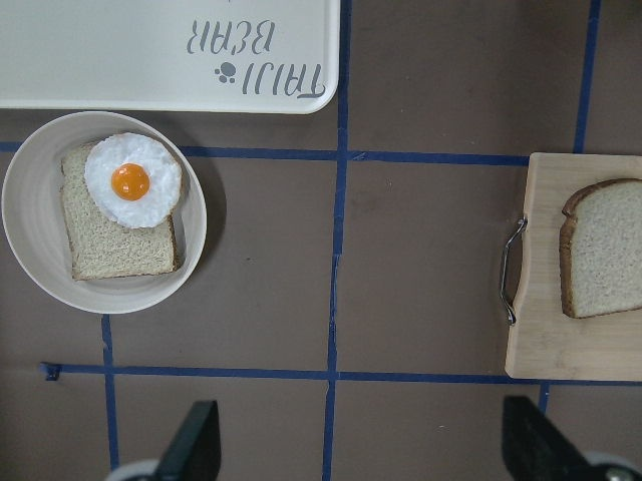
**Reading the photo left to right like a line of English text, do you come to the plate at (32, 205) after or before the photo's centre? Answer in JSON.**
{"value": "before"}

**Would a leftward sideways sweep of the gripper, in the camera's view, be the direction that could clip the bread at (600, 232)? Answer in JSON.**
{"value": "no"}

